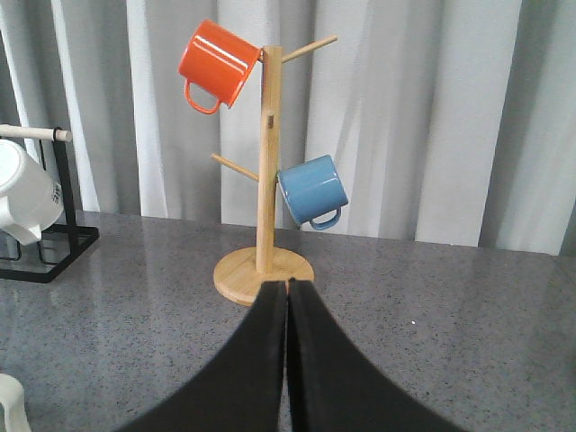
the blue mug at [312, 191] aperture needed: 7 cm.
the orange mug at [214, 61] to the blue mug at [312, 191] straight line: 17 cm.
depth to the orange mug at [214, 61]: 45 cm.
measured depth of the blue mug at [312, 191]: 50 cm.
